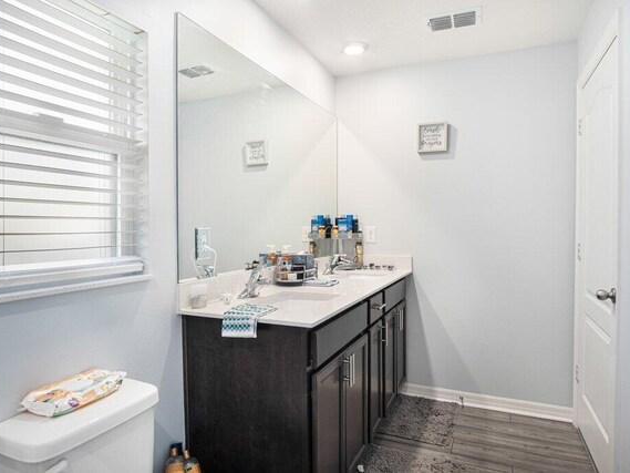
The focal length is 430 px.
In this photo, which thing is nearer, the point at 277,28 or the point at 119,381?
the point at 119,381

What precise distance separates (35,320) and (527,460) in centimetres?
240

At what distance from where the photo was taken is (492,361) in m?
3.00

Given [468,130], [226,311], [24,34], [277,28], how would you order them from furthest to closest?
1. [468,130]
2. [277,28]
3. [226,311]
4. [24,34]

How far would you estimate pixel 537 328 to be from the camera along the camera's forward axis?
289cm

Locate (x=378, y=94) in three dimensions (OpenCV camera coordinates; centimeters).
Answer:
(48, -108, 329)

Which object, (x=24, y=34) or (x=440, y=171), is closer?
(x=24, y=34)

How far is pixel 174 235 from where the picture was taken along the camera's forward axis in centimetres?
175

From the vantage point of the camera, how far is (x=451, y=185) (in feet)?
10.1

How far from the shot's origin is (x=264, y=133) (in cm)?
246

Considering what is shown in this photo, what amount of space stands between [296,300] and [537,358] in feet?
6.06

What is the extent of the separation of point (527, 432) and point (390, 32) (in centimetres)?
257

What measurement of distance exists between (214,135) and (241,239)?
1.80 feet

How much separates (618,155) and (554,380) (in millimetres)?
1663

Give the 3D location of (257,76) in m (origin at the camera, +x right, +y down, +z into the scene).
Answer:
(-0.32, -0.87, 2.33)

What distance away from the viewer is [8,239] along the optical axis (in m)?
1.19

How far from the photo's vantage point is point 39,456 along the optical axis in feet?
3.28

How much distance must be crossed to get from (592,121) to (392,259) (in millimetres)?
1501

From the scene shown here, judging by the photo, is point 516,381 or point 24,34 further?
point 516,381

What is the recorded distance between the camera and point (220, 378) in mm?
1701

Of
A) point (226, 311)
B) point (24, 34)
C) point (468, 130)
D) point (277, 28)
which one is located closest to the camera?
point (24, 34)

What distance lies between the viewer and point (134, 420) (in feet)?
4.14

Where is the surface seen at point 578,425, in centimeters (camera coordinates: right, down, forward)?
(159, 115, 264)
